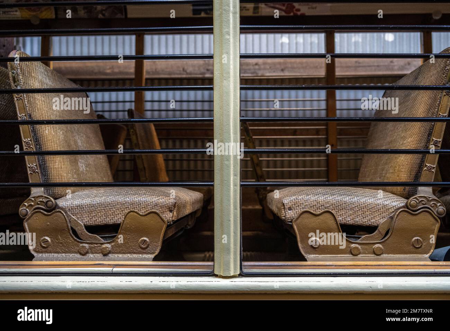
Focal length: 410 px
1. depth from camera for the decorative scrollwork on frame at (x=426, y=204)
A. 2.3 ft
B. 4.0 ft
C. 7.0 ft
B
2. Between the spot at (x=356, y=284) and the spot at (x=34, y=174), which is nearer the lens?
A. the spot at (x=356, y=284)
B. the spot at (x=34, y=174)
A
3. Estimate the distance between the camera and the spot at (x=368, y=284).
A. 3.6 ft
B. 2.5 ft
A
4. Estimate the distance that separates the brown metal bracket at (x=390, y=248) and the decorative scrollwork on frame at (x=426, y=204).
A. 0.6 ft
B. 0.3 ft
A
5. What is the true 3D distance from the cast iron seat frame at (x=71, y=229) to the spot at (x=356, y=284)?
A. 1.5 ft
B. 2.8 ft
B
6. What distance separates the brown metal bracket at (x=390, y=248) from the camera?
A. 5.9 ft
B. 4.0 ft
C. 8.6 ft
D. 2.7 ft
B
